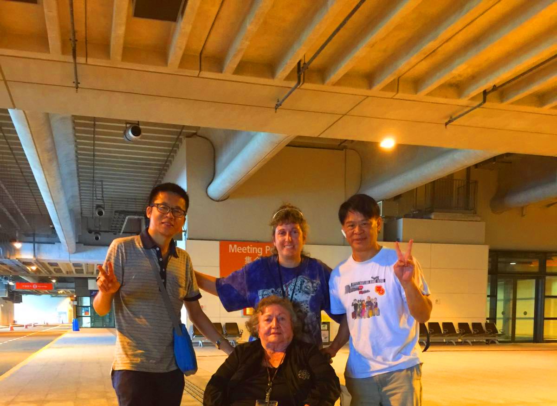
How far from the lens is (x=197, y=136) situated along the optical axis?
37.8ft

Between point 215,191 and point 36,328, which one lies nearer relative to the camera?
point 215,191

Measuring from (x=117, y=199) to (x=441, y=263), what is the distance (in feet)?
35.7

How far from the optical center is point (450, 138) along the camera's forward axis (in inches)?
259

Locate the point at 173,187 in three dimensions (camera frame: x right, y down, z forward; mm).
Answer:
(-476, -69, 2189)

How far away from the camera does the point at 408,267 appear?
6.35 ft

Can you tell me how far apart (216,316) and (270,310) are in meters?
10.0

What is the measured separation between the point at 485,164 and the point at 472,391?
9.67 metres

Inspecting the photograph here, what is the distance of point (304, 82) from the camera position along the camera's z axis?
5.16 m

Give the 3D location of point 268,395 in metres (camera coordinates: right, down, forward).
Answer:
(-0.04, 0.86, 2.16)

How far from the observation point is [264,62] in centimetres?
509

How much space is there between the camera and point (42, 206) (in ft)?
59.2

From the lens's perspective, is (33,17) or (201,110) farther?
(201,110)

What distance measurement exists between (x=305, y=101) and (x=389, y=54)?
106 centimetres

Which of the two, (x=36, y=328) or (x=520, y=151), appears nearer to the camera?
(x=520, y=151)

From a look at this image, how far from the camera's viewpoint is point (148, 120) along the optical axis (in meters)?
5.83

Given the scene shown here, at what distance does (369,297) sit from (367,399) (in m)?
0.45

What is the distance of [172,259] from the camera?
85.5 inches

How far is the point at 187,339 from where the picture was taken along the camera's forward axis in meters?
2.09

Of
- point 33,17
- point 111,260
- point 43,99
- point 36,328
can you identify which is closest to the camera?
point 111,260

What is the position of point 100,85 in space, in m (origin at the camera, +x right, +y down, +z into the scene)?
(-1.83, -1.22, 4.95)

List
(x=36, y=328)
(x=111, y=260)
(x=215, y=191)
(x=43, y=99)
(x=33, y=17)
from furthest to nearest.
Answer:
1. (x=36, y=328)
2. (x=215, y=191)
3. (x=43, y=99)
4. (x=33, y=17)
5. (x=111, y=260)

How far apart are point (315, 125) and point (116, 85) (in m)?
2.41
